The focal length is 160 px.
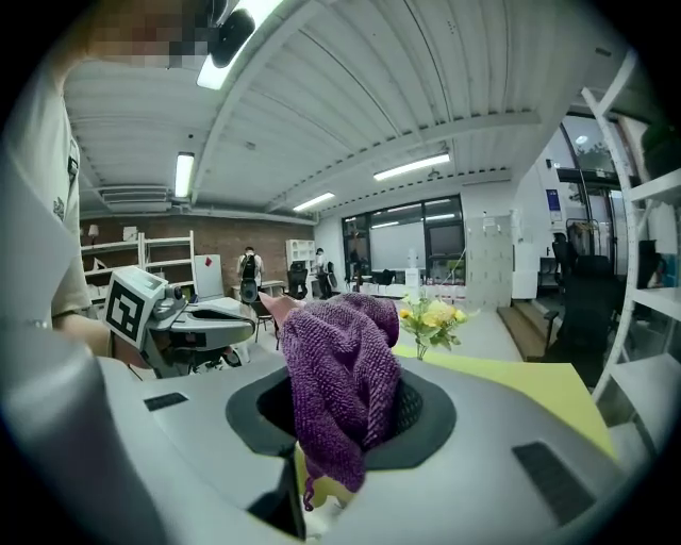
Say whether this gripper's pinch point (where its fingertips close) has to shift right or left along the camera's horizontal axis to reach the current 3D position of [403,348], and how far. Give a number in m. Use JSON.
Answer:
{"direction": "right", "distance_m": 0.303}

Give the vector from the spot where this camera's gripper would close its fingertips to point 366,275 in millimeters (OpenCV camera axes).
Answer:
(798, 33, 4808)

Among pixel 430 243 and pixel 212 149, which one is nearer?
pixel 212 149

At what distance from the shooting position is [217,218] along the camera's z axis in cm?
329.6

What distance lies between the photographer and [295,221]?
187.52 inches

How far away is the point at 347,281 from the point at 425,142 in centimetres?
407.1

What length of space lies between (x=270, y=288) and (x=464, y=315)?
430.3 cm

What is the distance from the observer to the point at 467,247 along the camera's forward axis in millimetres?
2712

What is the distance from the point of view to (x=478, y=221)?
2504 mm

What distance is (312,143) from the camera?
1.942 meters

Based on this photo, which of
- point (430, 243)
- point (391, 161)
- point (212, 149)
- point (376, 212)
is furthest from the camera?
point (376, 212)

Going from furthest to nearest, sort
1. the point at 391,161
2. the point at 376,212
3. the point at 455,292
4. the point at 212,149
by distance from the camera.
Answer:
1. the point at 376,212
2. the point at 455,292
3. the point at 391,161
4. the point at 212,149

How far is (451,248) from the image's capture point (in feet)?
11.378

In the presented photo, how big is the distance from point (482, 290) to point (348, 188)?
146.77 inches

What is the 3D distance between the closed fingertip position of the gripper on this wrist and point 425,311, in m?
0.383

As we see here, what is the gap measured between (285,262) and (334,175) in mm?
3080

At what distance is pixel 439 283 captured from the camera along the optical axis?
12.050 ft

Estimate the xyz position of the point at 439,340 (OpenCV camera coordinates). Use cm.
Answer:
(26.7, 18.3, 37.6)

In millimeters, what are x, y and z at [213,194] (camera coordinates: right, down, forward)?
(-2769, -1699, 2760)

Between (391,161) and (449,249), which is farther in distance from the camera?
(449,249)

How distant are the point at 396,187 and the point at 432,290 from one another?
267.0 cm

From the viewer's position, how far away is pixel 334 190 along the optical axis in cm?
371.6

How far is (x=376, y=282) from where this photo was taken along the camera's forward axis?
14.952 feet

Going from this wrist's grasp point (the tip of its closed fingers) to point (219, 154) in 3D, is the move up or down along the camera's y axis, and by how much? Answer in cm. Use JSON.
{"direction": "up", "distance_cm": 179.0}

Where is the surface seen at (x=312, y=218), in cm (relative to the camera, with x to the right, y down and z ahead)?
(-96.3, -181.1, 524.1)

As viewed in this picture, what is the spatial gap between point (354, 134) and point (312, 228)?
13.124 feet

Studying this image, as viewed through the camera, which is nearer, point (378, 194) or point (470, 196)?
point (470, 196)
